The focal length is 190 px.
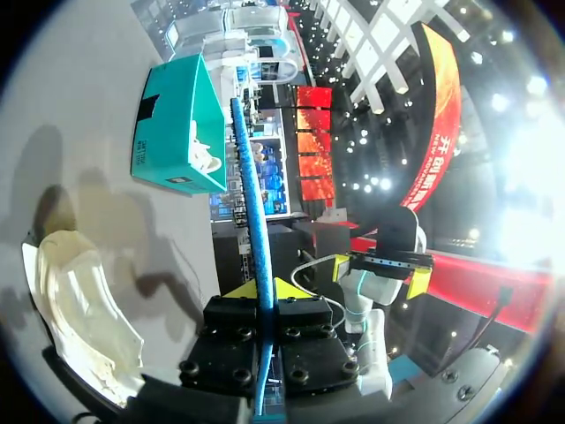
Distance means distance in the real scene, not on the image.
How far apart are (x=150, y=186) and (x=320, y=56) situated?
8.474 m

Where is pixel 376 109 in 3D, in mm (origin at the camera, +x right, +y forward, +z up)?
(2894, 4265, 2940)

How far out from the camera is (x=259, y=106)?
5881 millimetres

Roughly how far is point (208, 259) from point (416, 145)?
5092mm

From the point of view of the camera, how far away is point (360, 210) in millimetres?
5884

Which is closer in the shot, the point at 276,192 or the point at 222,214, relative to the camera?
the point at 222,214

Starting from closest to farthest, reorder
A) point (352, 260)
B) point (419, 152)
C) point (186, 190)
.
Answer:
point (352, 260) → point (186, 190) → point (419, 152)

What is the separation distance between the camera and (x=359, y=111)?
5.315 m

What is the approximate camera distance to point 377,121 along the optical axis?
15.358 ft

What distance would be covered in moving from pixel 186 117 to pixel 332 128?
281.72 inches

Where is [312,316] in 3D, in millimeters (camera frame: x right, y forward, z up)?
(14, 63, -41)

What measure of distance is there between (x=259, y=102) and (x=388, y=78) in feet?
14.674

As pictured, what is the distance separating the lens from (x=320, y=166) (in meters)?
6.518

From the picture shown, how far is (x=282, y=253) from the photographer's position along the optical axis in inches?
98.48

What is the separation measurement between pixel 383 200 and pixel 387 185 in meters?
0.457

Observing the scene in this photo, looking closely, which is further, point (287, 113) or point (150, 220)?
point (287, 113)

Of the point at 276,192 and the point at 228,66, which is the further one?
the point at 276,192

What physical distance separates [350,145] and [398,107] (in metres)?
2.509

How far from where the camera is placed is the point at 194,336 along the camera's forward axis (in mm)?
465

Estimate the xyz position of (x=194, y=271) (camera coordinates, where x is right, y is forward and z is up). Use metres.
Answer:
(-0.296, 0.607, -0.217)

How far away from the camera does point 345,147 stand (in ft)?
20.689

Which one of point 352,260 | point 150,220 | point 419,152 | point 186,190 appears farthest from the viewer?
point 419,152

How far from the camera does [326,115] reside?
6307mm
